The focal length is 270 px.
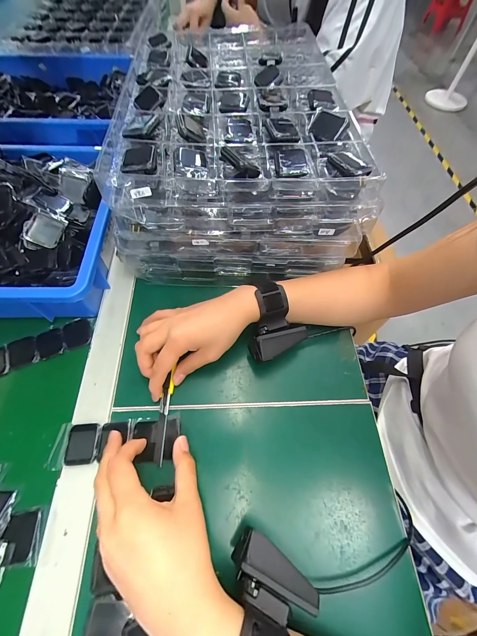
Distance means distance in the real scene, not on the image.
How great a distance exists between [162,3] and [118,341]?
54.47 inches

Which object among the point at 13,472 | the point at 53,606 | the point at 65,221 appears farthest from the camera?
the point at 65,221

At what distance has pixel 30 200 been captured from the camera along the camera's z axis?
32.7 cm

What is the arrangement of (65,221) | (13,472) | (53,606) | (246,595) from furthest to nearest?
(65,221), (13,472), (53,606), (246,595)

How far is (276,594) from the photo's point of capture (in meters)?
0.20

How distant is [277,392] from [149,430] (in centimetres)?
15.1

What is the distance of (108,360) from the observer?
33.3cm

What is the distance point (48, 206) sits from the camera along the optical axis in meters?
0.34

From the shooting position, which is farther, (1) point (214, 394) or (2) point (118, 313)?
(2) point (118, 313)

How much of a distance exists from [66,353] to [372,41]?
818 mm

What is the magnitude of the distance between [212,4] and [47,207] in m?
0.74

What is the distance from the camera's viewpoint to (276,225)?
313 millimetres

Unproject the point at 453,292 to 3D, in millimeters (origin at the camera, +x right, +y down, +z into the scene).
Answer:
(240, -28, 300)

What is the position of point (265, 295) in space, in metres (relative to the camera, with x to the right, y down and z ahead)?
(0.030, -0.025, 0.298)

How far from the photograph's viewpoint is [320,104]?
0.34 metres

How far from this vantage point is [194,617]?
174 mm

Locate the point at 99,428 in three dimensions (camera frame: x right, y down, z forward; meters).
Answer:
(-0.150, 0.119, 0.291)

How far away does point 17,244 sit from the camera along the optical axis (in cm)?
32.1

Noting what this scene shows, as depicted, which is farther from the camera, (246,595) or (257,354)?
(257,354)

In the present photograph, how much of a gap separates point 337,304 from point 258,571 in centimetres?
26.8

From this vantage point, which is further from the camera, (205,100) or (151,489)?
(205,100)

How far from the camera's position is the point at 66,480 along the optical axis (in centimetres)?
27.3

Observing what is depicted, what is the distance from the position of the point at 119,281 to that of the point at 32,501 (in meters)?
0.27
